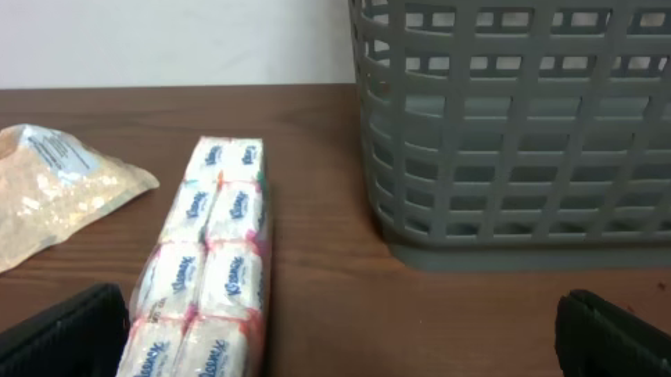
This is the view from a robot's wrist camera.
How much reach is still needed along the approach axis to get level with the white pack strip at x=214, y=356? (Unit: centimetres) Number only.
6.6
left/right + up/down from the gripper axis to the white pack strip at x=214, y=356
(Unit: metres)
left by 0.055, then down by 0.095
